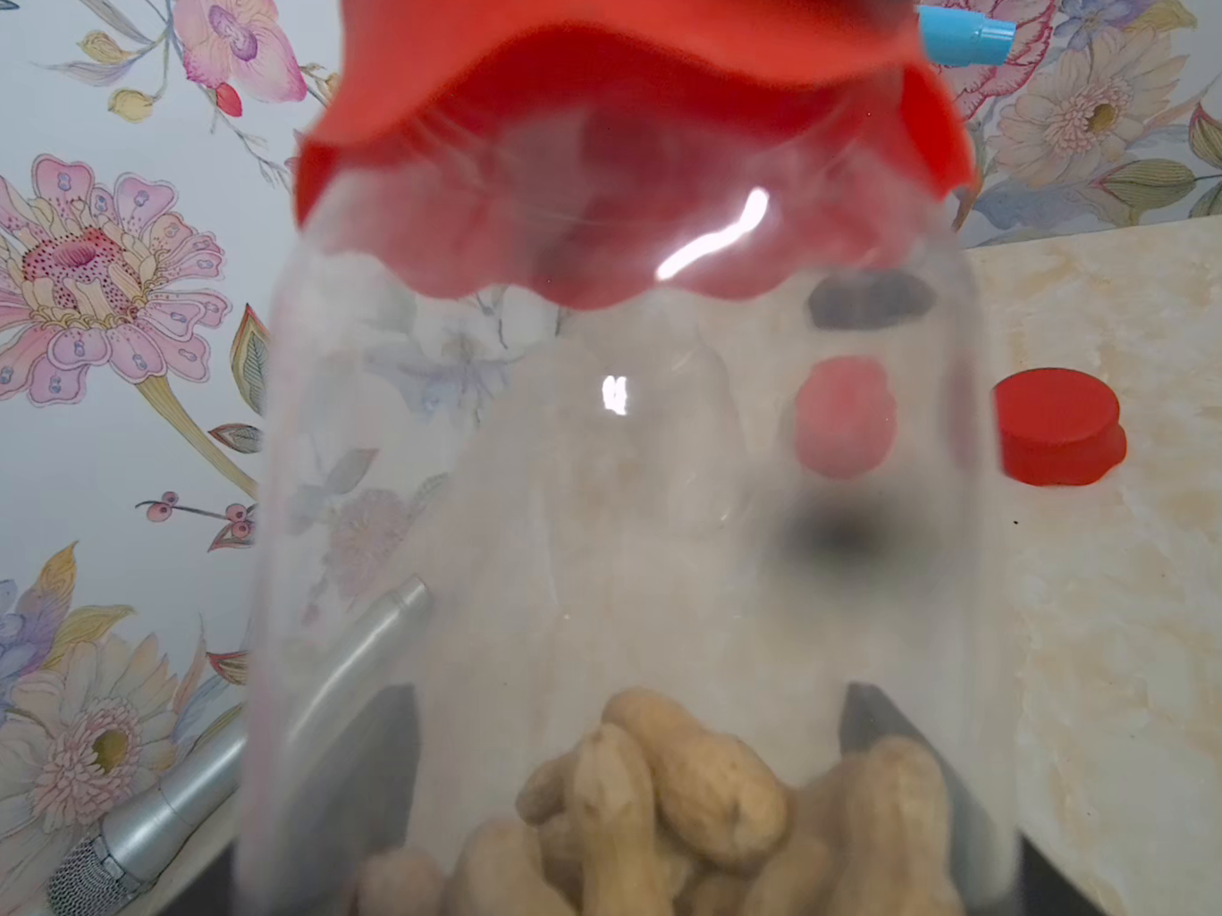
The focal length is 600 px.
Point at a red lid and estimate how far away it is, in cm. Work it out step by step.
Position in the image: (1061, 435)
Edge pixels: (1054, 368), (1068, 484)
Size in the image = √((1068 - 1054)² + (484 - 368)²) = 117 px
Physical size ≈ 6.9 cm
Distance = focal length · physical size / size in the image = 600 · 6.9 / 117 = 35.4 cm
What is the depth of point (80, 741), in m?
0.36
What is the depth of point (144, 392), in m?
0.39
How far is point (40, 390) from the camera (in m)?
0.35
